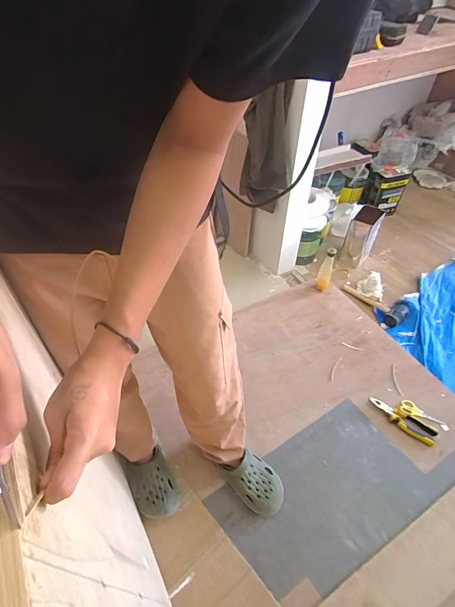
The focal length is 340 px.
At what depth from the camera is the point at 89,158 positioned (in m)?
0.335

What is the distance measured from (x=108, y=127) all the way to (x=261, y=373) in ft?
3.218

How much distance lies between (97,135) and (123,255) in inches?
4.27

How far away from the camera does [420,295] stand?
5.230ft

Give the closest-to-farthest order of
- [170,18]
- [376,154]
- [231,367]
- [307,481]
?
1. [170,18]
2. [231,367]
3. [307,481]
4. [376,154]

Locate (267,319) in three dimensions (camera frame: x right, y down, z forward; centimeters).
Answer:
(15.8, 7.1, 137.1)

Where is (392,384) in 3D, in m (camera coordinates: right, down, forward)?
(0.559, 0.283, 1.164)

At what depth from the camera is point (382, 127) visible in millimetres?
2214

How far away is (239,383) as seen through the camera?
2.588 feet

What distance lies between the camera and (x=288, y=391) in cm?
113.1

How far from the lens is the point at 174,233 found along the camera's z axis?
32.9 centimetres

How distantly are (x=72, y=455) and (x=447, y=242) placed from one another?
213.3cm

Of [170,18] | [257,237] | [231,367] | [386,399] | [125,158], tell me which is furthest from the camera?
[257,237]

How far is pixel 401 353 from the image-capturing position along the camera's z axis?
1.293 m

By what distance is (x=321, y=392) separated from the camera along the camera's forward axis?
1.141m

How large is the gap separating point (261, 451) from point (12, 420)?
2.931ft

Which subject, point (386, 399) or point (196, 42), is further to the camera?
point (386, 399)

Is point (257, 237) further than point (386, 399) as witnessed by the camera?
Yes

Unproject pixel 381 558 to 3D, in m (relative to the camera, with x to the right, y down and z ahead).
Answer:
(0.373, 0.622, 0.797)

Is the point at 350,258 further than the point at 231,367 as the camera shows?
Yes

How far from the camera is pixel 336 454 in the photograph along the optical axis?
99.2 cm

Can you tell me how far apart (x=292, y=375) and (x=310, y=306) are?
1.161 feet

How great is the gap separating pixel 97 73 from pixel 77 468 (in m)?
0.303
